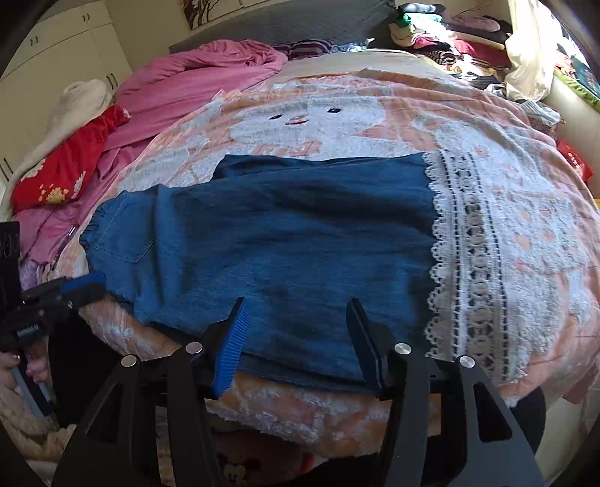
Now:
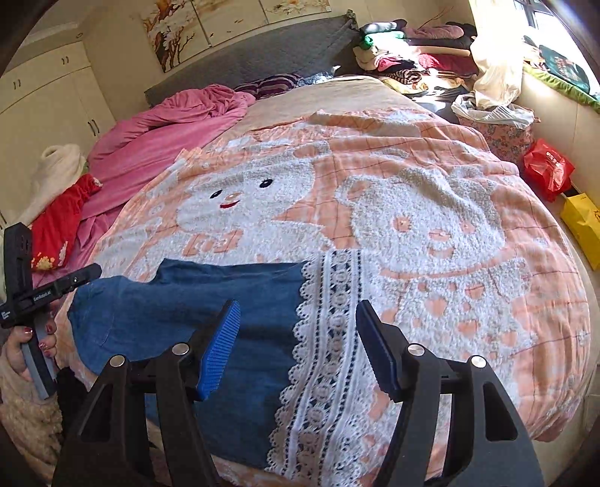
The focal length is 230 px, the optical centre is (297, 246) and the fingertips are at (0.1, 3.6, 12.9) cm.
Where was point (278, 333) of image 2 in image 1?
[414, 206]
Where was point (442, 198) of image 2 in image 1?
[505, 143]
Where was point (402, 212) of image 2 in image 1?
[478, 144]
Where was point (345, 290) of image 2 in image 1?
[468, 175]
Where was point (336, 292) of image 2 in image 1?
[461, 176]
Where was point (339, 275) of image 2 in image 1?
[459, 164]
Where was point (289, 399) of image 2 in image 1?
[445, 276]
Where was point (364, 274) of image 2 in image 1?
[478, 167]
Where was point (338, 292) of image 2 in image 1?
[462, 177]
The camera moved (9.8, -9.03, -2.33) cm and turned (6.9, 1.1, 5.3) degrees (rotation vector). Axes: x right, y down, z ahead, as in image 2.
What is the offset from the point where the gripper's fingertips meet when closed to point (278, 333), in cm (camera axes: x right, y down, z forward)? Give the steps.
In image 1: (414, 206)
Lens distortion: too large to triangulate
Depth ≈ 18.2 cm
Right of the camera ≈ -1.6 cm
Down from the camera ≈ 7.2 cm
Offset = (right, down, depth) − fingertips = (-1.6, 7.2, 18.2) − (0.1, 3.6, 12.9) = (-1.7, 3.6, 5.3) cm
Between the fingers? no
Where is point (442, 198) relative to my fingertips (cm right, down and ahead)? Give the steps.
In image 1: (505, 143)
Lens distortion: too large to triangulate
Depth ≈ 25.0 cm
Right of the camera ≈ 18.6 cm
Down from the camera ≈ -6.2 cm
Offset = (right, down, depth) − fingertips = (18.6, -6.2, 25.0) − (0.1, 3.6, 12.9) = (18.5, -9.8, 12.1) cm
Between the fingers? no
